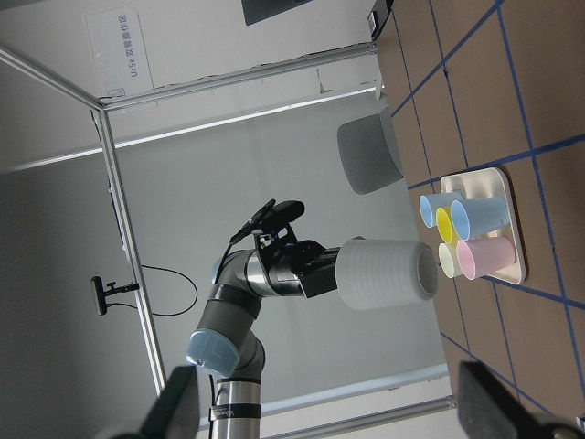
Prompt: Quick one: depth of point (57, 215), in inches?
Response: about 103.0 in

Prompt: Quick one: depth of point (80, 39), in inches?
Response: about 104.7 in

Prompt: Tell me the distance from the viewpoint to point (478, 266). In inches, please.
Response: about 30.5 in

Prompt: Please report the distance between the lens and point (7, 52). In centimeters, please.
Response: about 90.0 cm

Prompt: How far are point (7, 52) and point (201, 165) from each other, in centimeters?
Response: about 174.6 cm

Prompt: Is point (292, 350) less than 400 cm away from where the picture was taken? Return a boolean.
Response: true

